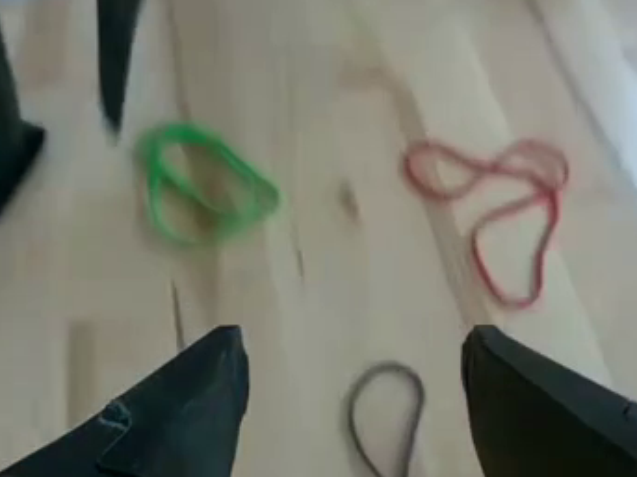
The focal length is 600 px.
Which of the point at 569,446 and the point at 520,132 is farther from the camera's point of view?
the point at 520,132

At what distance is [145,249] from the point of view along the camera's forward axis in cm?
26.2

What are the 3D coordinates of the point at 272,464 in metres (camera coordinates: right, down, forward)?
(-0.017, 0.084, 0.222)

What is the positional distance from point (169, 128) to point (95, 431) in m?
0.247

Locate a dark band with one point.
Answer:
[389,464]

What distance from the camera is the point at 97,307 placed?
9.74 inches

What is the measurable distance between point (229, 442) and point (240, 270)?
171 mm

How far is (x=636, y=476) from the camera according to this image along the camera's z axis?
0.200ft

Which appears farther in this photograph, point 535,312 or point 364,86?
point 364,86

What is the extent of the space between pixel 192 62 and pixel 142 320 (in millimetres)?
146

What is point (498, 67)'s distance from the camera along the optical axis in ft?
1.099

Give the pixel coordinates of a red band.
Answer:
(552,205)

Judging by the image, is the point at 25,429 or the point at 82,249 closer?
the point at 25,429

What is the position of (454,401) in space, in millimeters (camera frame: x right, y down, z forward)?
(54, 65, 241)

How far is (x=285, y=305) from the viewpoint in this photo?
255 millimetres

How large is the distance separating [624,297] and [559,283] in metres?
0.030

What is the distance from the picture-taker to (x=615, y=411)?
0.241 feet

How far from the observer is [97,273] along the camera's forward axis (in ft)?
0.835

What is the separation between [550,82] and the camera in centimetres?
33.3
